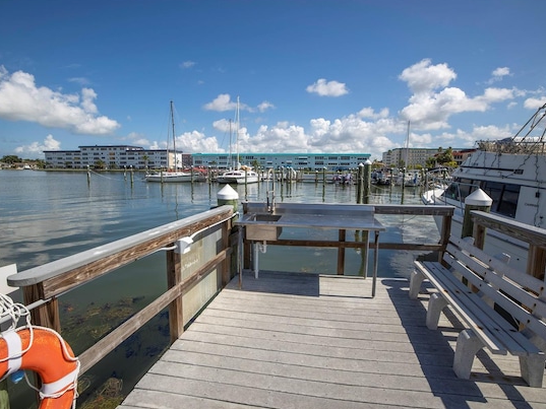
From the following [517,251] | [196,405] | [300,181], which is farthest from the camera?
[300,181]

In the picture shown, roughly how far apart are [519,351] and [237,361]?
2116 mm

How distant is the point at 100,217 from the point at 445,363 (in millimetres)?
18245

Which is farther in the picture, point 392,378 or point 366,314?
point 366,314

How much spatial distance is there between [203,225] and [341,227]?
1621 mm

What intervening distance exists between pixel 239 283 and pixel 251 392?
1.98m

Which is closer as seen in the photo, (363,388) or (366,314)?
(363,388)

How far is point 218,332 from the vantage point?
124 inches

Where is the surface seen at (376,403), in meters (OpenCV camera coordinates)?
(0.74, 1.43, 2.21)

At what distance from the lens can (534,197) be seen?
7602mm

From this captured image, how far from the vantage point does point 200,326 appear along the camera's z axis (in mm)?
3270

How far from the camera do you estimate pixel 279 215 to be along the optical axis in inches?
186

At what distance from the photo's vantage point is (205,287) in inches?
149

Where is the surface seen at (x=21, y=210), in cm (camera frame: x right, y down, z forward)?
(-1544, 40, 1915)

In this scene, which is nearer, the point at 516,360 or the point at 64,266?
the point at 64,266

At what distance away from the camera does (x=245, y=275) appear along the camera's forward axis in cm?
477

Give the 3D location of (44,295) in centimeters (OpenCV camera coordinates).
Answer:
(-119, 48, 161)

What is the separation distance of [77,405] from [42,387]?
108 inches

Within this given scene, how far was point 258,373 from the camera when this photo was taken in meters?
2.52

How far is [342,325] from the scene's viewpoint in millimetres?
3334

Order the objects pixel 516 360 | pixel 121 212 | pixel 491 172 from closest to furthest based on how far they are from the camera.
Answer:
pixel 516 360 → pixel 491 172 → pixel 121 212

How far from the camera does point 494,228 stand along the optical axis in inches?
138

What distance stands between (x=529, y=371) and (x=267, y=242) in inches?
117
